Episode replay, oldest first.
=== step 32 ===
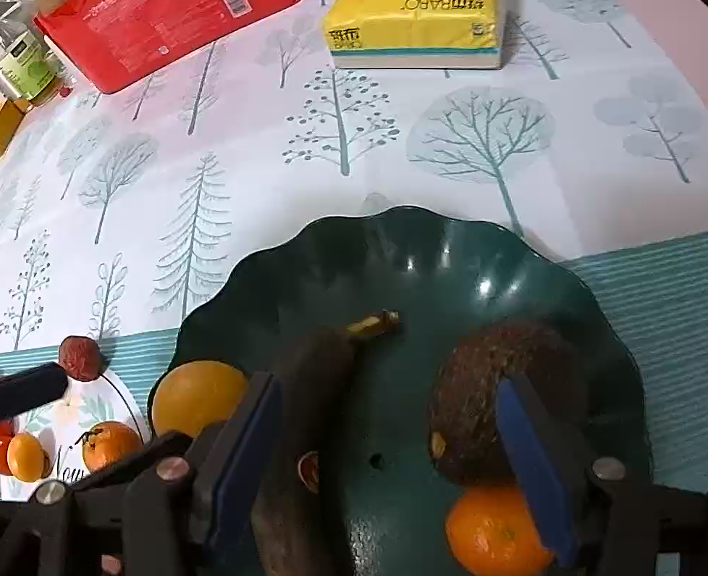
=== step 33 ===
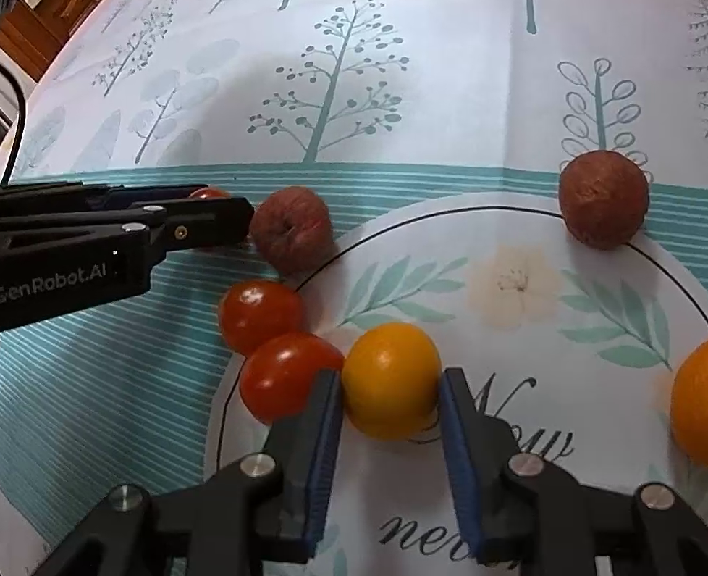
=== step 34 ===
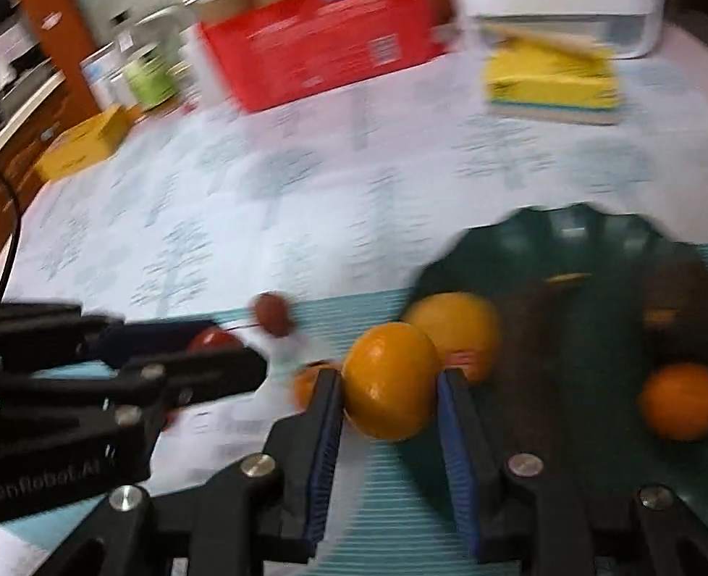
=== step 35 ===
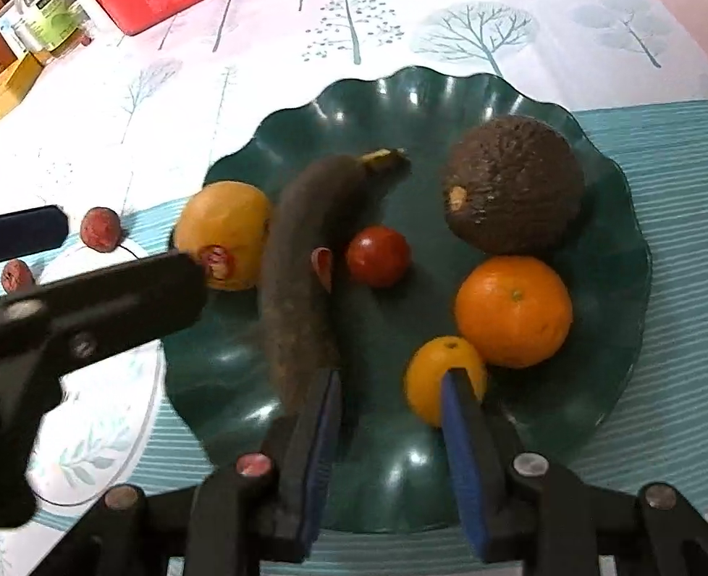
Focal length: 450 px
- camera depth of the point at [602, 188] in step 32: 0.220 meters
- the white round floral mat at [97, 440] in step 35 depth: 0.225 meters
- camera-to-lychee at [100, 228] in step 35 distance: 0.267 meters
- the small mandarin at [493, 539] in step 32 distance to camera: 0.134 meters
